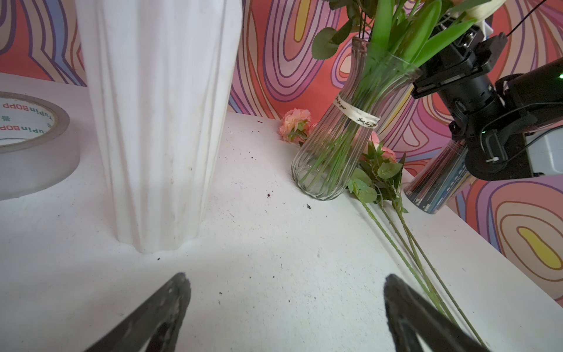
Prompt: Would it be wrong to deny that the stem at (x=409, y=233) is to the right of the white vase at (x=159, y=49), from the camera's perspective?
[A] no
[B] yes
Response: B

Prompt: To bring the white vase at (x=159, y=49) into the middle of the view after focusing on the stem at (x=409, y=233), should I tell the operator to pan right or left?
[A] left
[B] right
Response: A

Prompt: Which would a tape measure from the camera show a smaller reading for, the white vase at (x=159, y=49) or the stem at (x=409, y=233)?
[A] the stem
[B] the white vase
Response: B

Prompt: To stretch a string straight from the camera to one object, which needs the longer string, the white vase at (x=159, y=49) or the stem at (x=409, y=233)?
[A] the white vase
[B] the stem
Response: B

